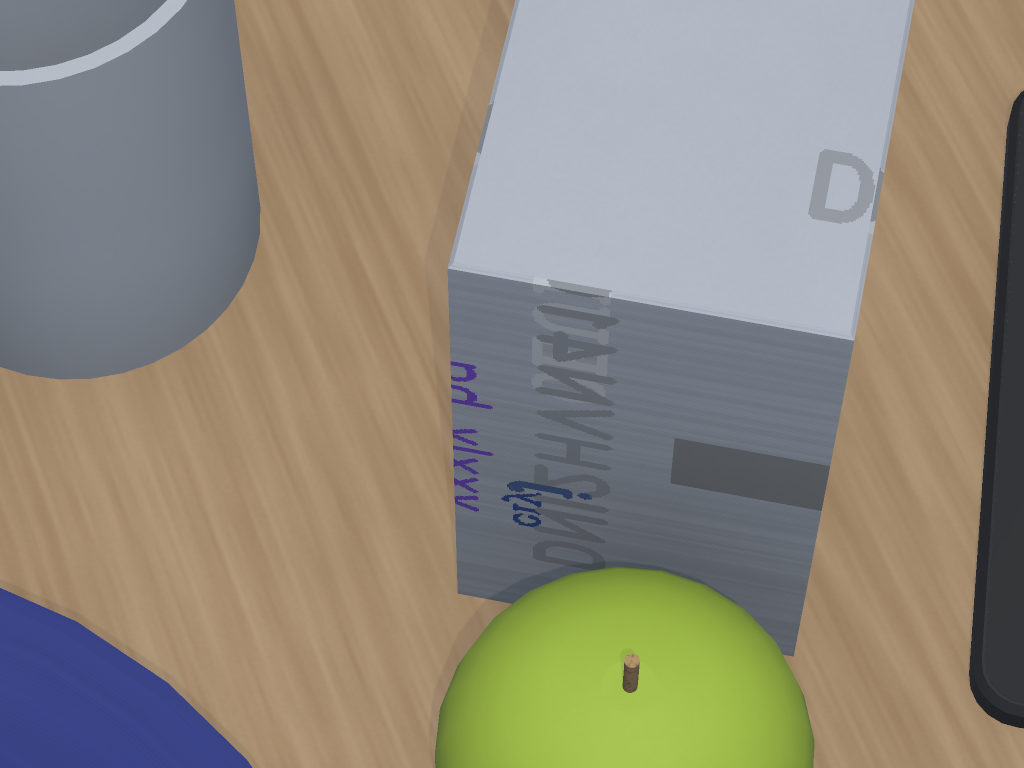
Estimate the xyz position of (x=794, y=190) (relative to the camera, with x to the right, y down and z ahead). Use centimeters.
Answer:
(4.4, -3.0, 49.9)

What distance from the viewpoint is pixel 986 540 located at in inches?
23.38

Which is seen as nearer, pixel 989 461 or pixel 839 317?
pixel 839 317

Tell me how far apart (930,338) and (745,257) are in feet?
0.456

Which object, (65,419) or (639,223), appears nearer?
(639,223)

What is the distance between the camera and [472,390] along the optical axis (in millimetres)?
525

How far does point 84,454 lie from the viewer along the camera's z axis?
611 millimetres

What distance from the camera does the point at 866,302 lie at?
0.628 metres

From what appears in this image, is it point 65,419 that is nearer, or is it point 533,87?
point 533,87

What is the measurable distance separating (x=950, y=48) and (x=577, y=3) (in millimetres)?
162

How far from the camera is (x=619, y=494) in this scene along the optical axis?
547mm

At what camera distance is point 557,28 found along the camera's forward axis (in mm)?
514

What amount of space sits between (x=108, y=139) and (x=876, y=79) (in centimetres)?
13.6

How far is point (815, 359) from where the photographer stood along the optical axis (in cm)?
49.4

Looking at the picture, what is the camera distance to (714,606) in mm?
538

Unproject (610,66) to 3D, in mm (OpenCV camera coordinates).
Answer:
(16, -51, 511)

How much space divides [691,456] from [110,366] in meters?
0.139
